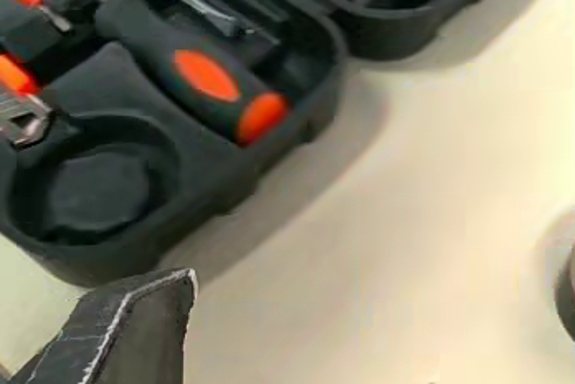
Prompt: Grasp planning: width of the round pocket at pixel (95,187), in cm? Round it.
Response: About 6 centimeters.

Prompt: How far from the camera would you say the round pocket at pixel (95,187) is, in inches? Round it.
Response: About 9 inches.

